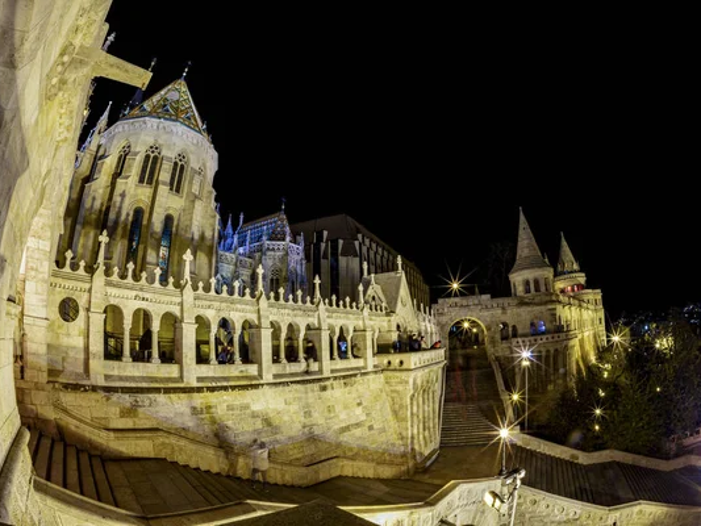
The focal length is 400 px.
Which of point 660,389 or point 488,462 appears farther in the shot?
point 660,389

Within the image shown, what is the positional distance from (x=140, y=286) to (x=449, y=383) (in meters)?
24.3

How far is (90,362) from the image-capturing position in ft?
36.7

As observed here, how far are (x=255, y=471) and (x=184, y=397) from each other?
3.35m

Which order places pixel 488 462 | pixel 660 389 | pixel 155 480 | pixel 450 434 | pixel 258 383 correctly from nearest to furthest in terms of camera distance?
pixel 155 480, pixel 258 383, pixel 488 462, pixel 450 434, pixel 660 389

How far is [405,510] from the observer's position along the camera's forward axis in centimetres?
1282

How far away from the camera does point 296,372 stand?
16.6m

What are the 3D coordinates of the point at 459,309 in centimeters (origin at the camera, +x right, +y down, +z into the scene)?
(1027, 437, 3668)

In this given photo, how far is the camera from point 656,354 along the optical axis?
3341cm

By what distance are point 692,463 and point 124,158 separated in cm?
4278

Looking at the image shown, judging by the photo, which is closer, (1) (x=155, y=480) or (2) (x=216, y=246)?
(1) (x=155, y=480)

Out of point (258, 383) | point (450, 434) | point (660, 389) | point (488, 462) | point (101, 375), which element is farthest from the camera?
point (660, 389)

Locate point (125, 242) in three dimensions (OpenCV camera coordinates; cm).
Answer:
(-1289, -117, 2339)

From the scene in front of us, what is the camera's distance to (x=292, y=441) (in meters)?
14.9

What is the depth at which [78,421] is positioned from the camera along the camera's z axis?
1000cm

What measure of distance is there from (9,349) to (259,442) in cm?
905

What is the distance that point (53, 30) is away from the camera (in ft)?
14.2

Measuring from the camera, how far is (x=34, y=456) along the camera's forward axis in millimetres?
7704

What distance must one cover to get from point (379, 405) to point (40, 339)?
46.1ft

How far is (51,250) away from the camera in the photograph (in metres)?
10.5

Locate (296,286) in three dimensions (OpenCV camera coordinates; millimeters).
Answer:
(-4893, 2116, 36714)

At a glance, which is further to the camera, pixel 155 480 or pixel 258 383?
pixel 258 383

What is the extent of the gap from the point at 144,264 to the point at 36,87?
811 inches
